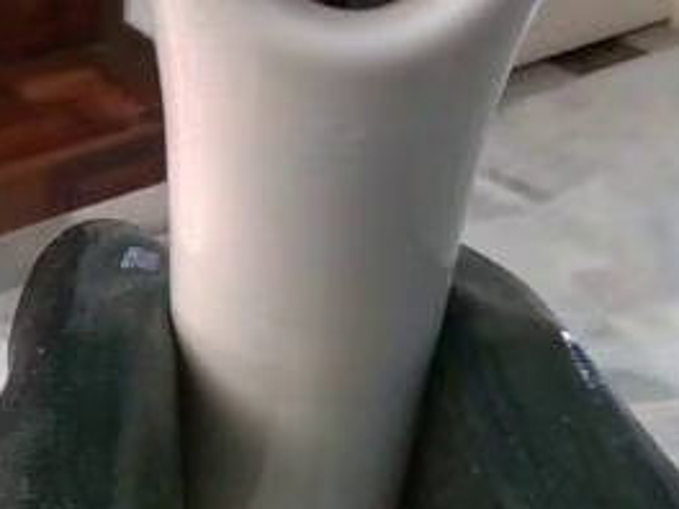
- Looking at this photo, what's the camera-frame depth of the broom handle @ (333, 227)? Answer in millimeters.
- The depth is 67 mm.
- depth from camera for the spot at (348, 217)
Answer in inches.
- Looks like 2.6 in.
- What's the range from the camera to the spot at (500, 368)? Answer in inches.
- That's 3.1 in.
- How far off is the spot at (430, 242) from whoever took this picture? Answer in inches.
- It's about 2.8 in away.
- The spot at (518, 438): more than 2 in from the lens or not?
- Yes.
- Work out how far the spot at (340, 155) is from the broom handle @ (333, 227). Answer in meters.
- About 0.005 m, straight-line.
